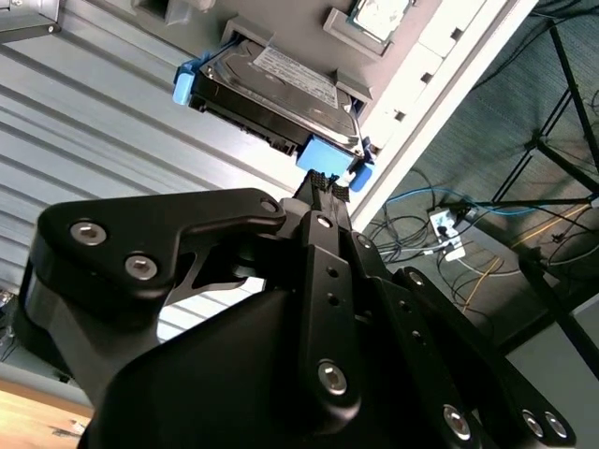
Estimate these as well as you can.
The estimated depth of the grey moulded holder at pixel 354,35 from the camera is 30 centimeters.
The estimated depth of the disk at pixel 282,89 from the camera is 22 centimeters.
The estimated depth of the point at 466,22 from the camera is 30 centimeters.
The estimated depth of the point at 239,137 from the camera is 37 centimeters.
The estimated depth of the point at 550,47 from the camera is 103 centimeters.
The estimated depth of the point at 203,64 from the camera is 20 centimeters.
